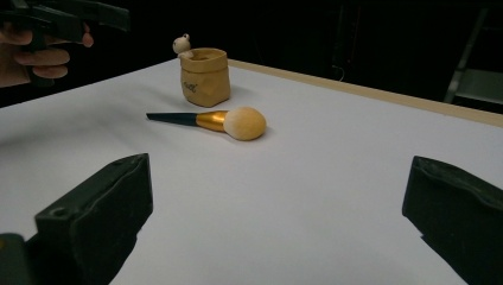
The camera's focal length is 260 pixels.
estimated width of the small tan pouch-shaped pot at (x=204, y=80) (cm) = 8
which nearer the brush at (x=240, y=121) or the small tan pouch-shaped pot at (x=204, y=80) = brush
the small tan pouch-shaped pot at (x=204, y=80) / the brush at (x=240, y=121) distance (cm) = 12
